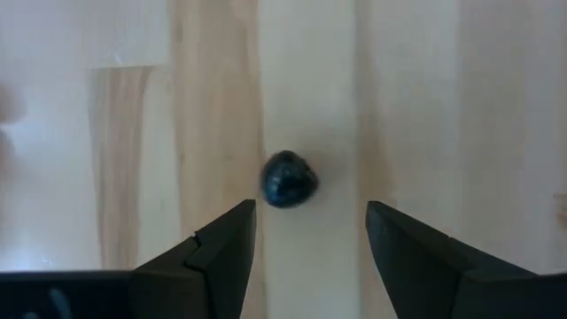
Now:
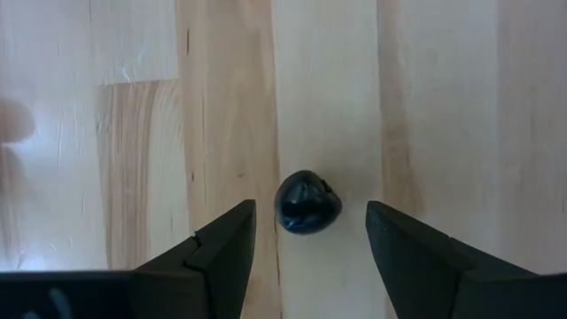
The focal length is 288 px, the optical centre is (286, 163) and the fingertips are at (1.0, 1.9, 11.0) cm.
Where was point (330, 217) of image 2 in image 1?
[309, 193]
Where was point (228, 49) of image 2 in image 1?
[216, 39]
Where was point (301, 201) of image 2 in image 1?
[283, 179]
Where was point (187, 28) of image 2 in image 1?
[179, 18]
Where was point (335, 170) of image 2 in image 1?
[314, 154]
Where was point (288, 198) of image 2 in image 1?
[271, 175]
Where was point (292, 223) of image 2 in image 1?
[274, 198]
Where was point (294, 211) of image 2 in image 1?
[276, 187]
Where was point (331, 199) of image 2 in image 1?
[309, 177]
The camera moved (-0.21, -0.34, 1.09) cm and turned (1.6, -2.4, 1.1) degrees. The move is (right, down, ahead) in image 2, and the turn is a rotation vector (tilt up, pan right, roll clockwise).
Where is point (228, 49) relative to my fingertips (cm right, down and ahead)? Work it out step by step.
Same point in image 1: (216, 39)
Lens distortion: small
Without the rotation = (216, 39) rotated by (-1.6, 2.4, -1.1) degrees = (227, 51)
Shift in y = 51 - 49 = 2 px, too small to triangulate
Estimated depth ≈ 12.6 cm
Right of the camera = (x - centre x) · depth / focal length = (228 - 286) · 12.6 / 288 = -2.5 cm
Down from the camera = (y - centre y) · depth / focal length = (49 - 163) · 12.6 / 288 = -5.0 cm
Offset = (right, down, depth) - fingertips = (-2.5, -5.0, 12.6) - (1.0, 1.9, 11.0) = (-3.5, -6.9, 1.6) cm
Between the fingers? no
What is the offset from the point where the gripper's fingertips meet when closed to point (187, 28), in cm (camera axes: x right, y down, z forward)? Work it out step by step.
Same point in image 1: (179, 18)
Lens distortion: small
Without the rotation = (179, 18) rotated by (-1.6, 2.4, -1.1) degrees = (191, 32)
Shift in x = 191 - 187 = 4 px, too small to triangulate
Estimated depth ≈ 12.7 cm
Right of the camera = (x - centre x) · depth / focal length = (187 - 286) · 12.7 / 288 = -4.4 cm
Down from the camera = (y - centre y) · depth / focal length = (28 - 163) · 12.7 / 288 = -6.0 cm
Offset = (right, down, depth) - fingertips = (-4.4, -6.0, 12.7) - (1.0, 1.9, 11.0) = (-5.4, -7.9, 1.7) cm
Between the fingers? no
